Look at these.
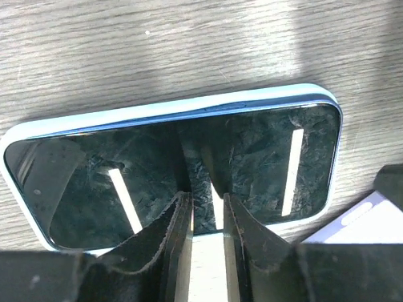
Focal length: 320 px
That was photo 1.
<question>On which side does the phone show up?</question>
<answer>left</answer>
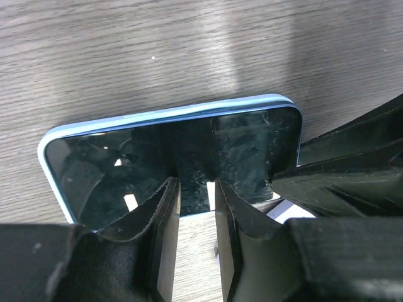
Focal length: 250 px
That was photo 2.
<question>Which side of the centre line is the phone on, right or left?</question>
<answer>left</answer>
